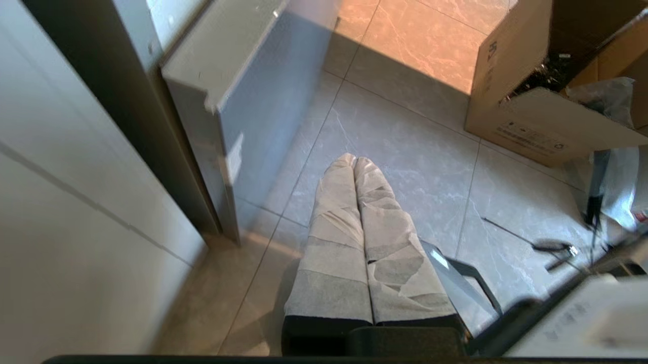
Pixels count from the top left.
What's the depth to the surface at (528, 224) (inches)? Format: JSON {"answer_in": 50}
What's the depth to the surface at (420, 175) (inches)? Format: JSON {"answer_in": 48}
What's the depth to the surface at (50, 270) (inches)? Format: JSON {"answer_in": 12}
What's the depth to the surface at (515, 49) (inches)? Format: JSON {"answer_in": 45}
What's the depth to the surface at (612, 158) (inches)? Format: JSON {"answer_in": 52}
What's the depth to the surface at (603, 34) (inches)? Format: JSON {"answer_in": 50}
